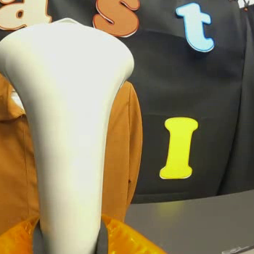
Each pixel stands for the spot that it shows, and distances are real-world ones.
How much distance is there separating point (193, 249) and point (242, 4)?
1399mm

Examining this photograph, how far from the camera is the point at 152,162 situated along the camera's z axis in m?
0.99

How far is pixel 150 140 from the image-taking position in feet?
3.19

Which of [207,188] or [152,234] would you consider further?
[207,188]

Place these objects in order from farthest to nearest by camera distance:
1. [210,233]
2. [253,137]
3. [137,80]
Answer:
[253,137] > [137,80] > [210,233]

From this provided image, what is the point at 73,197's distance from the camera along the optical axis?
0.346 feet

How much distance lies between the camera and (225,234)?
47.0 cm

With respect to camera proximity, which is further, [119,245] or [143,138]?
[143,138]

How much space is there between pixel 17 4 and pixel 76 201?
95.7 cm

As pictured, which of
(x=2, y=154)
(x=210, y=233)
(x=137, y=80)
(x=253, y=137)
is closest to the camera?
(x=2, y=154)

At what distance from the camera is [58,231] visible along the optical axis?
0.10 m

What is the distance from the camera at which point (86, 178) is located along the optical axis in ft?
0.36

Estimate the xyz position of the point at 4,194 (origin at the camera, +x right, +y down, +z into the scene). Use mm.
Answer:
(-249, 167, 431)

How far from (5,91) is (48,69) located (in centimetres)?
36.2

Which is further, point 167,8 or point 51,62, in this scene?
point 167,8

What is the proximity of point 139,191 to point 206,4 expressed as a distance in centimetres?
107.7

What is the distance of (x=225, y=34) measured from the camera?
104.7 centimetres

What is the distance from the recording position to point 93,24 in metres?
0.86

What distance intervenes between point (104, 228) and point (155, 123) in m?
0.86

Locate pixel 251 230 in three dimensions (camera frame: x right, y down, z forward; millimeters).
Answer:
(324, 287, 473)

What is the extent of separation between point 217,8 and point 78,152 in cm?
127.3

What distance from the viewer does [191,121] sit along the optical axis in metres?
1.02

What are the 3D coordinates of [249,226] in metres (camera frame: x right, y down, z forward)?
(0.325, 0.284, 0.491)
